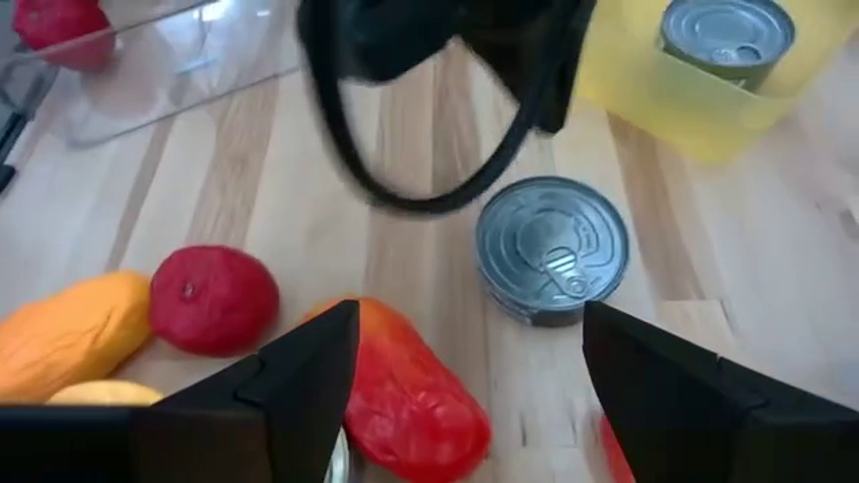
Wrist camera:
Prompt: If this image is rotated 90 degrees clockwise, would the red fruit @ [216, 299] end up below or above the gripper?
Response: above

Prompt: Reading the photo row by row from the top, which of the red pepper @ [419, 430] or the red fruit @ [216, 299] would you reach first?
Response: the red fruit

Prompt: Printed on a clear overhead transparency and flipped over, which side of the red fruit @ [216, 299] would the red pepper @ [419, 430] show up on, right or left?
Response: left

